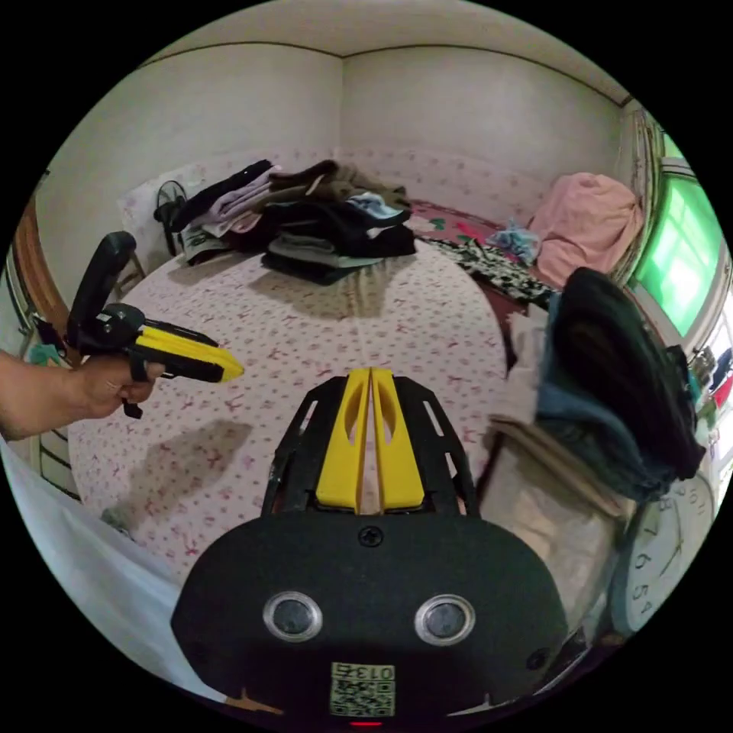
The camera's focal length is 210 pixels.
**Question:** Depth difference? the point at x=534, y=247 vs. the point at x=449, y=280. Measure in meters.
**Answer:** 0.393 m

**Question:** Work out how far the point at x=424, y=330 is from the camera's viewpoint. Measure in meters.
**Answer:** 0.361 m

**Question:** Is the point at x=416, y=242 set back farther from the camera than the point at x=406, y=477?
**Answer:** yes

